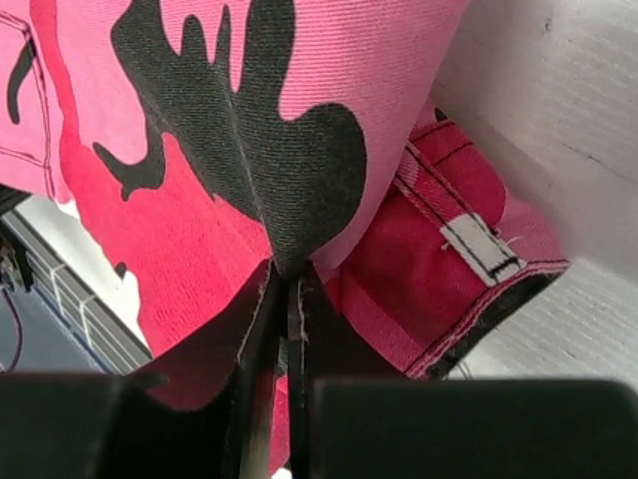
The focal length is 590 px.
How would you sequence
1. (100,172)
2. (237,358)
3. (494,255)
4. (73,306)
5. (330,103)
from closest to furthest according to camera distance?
1. (237,358)
2. (330,103)
3. (494,255)
4. (100,172)
5. (73,306)

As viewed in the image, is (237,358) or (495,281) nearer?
(237,358)

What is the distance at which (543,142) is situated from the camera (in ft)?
0.462

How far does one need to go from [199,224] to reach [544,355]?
4.65 inches

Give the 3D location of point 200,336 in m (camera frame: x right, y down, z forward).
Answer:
(-0.019, 0.015, 0.094)

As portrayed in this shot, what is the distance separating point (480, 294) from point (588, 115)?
47 millimetres

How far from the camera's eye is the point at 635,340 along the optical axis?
14.8cm

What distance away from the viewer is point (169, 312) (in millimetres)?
231

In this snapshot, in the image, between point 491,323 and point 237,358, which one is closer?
point 237,358

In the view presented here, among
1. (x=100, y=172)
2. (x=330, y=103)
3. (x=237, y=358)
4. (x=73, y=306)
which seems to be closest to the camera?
(x=237, y=358)

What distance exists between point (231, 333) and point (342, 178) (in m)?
0.042

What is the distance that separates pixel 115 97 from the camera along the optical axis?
208 millimetres

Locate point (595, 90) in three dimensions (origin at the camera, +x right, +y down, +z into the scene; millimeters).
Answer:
(61, -33, 126)

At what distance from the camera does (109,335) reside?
1.615ft

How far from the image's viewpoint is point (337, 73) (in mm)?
109

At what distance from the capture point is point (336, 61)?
0.353 feet

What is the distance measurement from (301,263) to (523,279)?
0.051 meters

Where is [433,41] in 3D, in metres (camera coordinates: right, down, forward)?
(0.021, -0.037, 0.108)

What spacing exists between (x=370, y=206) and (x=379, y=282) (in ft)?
0.087

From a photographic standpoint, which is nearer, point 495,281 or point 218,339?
point 218,339

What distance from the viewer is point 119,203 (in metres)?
0.243

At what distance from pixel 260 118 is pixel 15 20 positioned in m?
0.178

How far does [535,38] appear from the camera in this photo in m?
0.130
